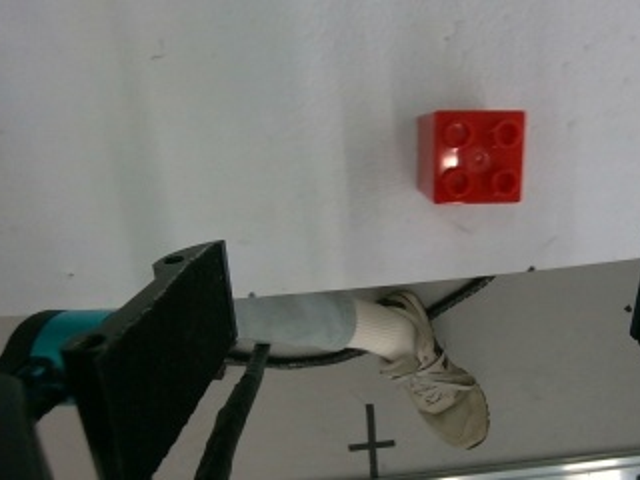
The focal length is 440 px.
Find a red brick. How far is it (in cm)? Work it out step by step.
Location: (473, 157)
Opposite edges: (471, 110), (471, 202)
Size in pixels = 202 - 110 = 92 px
Actual size ≈ 3.1 cm
Depth = focal length · actual size / size in pixels = 440 · 3.1 / 92 = 14.8 cm
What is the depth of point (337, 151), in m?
0.183
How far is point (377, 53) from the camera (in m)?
0.176
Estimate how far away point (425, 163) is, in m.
0.164
